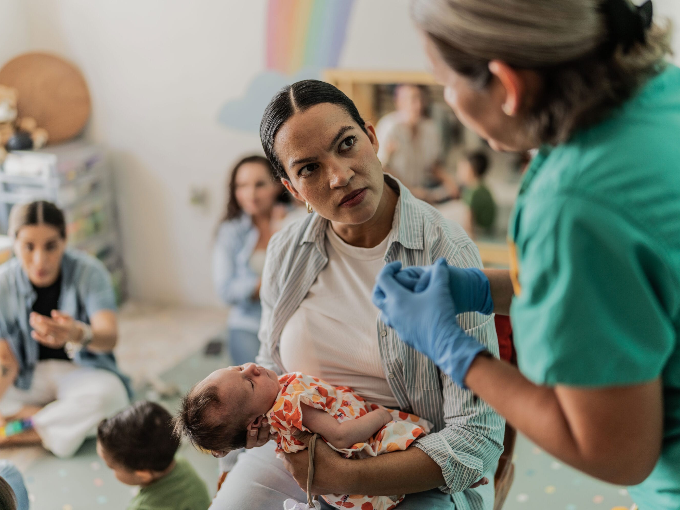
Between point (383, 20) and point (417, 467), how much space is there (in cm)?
239

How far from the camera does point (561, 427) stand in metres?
0.78

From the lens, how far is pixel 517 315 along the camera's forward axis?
81 centimetres

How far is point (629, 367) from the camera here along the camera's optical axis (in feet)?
2.41

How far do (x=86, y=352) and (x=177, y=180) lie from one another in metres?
1.44

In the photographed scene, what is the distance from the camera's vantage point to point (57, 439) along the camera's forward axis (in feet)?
8.05

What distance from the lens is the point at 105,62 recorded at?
364cm

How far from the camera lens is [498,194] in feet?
11.8

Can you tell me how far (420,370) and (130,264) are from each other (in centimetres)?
307

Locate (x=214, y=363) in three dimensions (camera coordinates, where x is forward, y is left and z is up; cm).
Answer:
(319, 64, -55)

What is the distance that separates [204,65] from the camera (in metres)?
3.45

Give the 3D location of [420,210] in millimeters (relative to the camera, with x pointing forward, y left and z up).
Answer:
(1494, -195, 107)

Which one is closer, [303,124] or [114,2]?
[303,124]

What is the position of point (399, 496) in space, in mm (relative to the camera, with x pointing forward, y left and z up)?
(1368, -130, -533)

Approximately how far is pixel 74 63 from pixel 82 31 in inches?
7.7

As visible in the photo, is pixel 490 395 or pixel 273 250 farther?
pixel 273 250

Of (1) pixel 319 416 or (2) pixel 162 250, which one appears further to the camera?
(2) pixel 162 250

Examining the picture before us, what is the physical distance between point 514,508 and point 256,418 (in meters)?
1.16

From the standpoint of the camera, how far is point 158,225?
389cm

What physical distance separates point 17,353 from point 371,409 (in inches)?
68.9

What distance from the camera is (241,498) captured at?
57.1 inches

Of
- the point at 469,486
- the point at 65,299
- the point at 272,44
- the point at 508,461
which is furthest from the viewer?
the point at 272,44

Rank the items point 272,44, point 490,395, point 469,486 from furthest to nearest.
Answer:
point 272,44 > point 469,486 > point 490,395
